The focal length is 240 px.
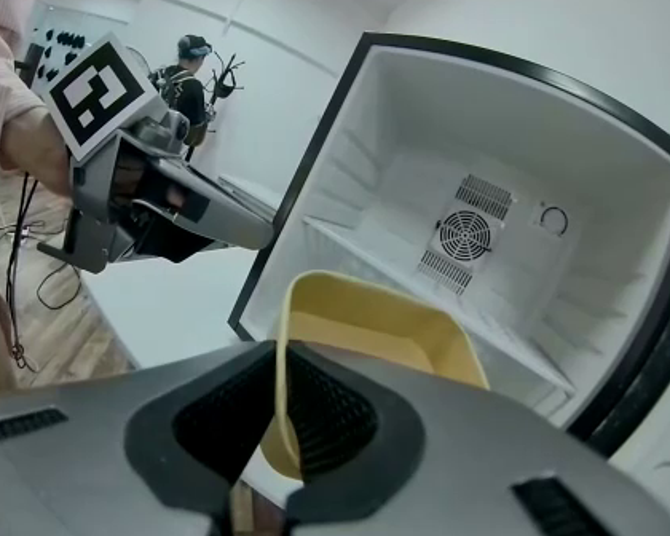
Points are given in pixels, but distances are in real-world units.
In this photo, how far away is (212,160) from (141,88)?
235.3 cm

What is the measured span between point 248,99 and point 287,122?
452 millimetres

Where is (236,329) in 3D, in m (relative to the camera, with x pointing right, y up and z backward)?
(-0.142, -0.095, -0.337)

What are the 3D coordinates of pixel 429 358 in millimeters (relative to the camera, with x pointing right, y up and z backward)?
(80, -76, -201)

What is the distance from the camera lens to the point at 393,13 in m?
1.675

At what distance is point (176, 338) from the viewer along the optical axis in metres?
0.289

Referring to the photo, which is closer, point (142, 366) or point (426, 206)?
point (142, 366)

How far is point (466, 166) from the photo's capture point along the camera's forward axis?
14.81 inches

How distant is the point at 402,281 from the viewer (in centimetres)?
24.8

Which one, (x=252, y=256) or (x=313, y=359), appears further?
(x=252, y=256)

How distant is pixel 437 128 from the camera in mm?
346

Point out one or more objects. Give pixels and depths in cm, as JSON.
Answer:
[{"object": "thin yellow wall", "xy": [283, 375], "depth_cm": 10.5}]

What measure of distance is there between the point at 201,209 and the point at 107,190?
0.060 metres

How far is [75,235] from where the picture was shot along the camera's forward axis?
0.352 feet

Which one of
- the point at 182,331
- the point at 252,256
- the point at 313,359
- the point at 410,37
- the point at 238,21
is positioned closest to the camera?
the point at 313,359

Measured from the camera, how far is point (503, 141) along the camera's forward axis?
28.5 centimetres

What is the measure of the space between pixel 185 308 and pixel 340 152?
33.7 cm

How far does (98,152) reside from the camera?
0.083m
